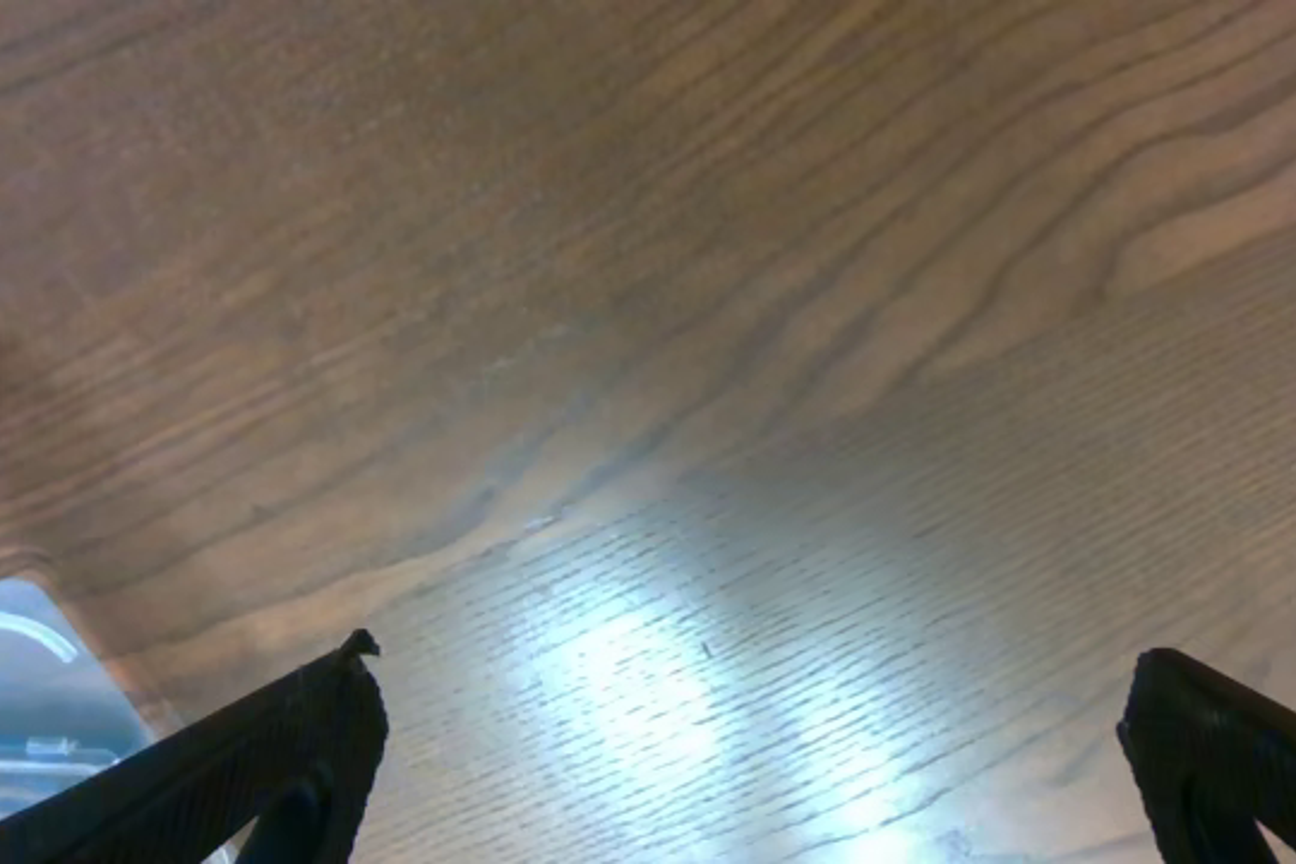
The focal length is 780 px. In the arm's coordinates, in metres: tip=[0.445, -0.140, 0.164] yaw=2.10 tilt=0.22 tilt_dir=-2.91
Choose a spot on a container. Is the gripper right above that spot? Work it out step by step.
Container: pixel (30, 697)
Spot straight below the gripper: (716, 420)
Error right in the picture ≈ -0.249 m
Error up in the picture ≈ -0.100 m
Picture right, in the arm's axes = (cos(yaw), sin(yaw)) = (cos(2.10), sin(2.10)) = (-0.505, 0.863)
Picture up, in the arm's axes = (-sin(yaw), cos(yaw)) = (-0.863, -0.505)
Move = error right * picture right + error up * picture up = -0.249 * (-0.505, 0.863) + (-0.100) * (-0.863, -0.505) = (0.212, -0.164) m
New position = tip + move = (0.445, -0.140) + (0.212, -0.164) = (0.657, -0.304) m
Length of the move = sqrt(0.212^2 + (-0.164)^2) = 0.268 m
Lined up (within 0.02 m)? 0.268 >= 0.02, so no
